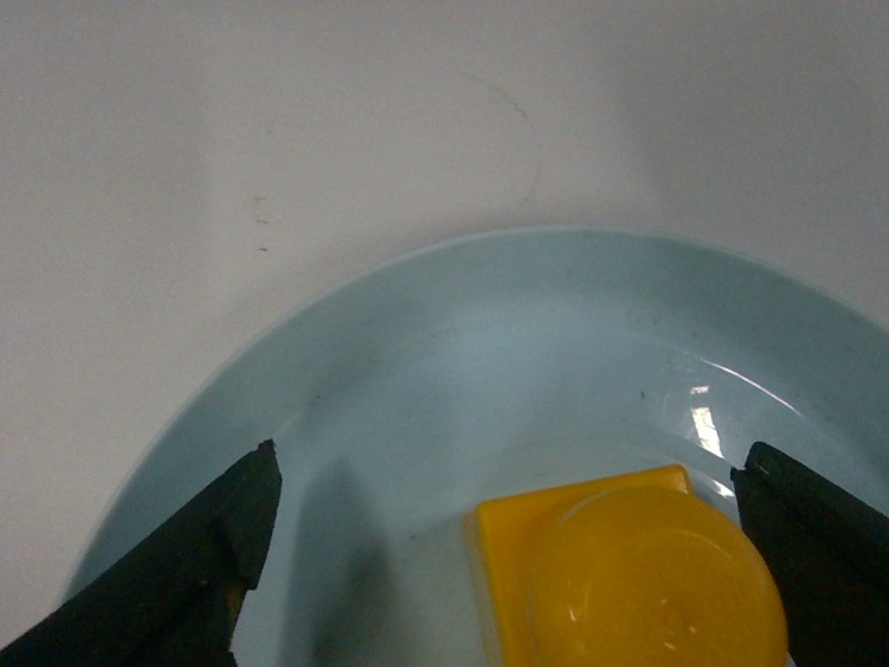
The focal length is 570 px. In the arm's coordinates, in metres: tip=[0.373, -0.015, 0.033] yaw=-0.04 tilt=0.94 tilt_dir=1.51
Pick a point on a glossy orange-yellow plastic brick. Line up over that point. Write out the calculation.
Glossy orange-yellow plastic brick: at (625, 575)
Going straight down, the gripper lands at: (497, 486)
Offset right in the picture ≈ 0.012 m
Offset up in the picture ≈ -0.018 m
Picture right, in the arm's axes = (cos(yaw), sin(yaw)) = (cos(-0.04), sin(-0.04)) = (0.999, -0.040)
Picture up, in the arm's axes = (-sin(yaw), cos(yaw)) = (0.040, 0.999)
Move = offset right × picture right + offset up × picture up = 0.012 × (0.999, -0.040) + (-0.018) × (0.040, 0.999) = (0.011, -0.018) m
New position = tip + move = (0.373, -0.015) + (0.011, -0.018) = (0.384, -0.033) m
Distance to move = √(0.011² + (-0.018)²) = 0.021 m
Already lined up (within 0.02 m)? 0.021 ≥ 0.02, so no
